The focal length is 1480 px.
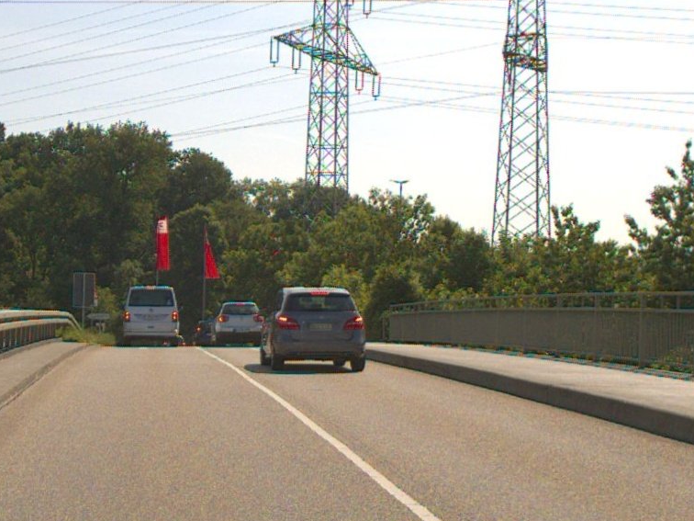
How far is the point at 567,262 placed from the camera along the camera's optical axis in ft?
155

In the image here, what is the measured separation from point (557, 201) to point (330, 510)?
136 feet

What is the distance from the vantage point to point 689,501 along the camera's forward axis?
10.6 metres

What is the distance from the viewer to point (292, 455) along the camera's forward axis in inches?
502

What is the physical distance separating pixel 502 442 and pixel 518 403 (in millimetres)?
5136

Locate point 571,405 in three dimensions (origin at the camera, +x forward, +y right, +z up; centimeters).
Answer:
(1902, 278, -173)

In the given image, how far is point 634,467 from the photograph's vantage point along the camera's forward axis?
1247 centimetres

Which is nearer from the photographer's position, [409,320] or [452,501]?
[452,501]

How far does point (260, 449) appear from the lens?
13096 millimetres

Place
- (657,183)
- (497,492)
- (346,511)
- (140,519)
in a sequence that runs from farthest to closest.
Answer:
(657,183), (497,492), (346,511), (140,519)

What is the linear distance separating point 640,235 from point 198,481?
32.3m

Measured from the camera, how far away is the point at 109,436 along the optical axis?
14.0 m

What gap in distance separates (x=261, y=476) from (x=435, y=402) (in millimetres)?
8317

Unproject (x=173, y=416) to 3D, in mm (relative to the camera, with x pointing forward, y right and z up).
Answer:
(16264, -1907, -1643)

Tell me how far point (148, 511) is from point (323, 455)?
11.6ft

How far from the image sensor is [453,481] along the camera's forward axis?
11.3 metres

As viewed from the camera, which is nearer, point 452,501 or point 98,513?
point 98,513

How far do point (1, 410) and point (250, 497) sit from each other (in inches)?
275

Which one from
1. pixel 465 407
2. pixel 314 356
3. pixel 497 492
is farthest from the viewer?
pixel 314 356

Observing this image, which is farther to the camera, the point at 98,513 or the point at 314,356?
the point at 314,356

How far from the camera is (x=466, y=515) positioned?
9.72 meters

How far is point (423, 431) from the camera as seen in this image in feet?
50.2

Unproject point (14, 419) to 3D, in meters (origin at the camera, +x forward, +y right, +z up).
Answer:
(15.21, -3.47, -1.59)
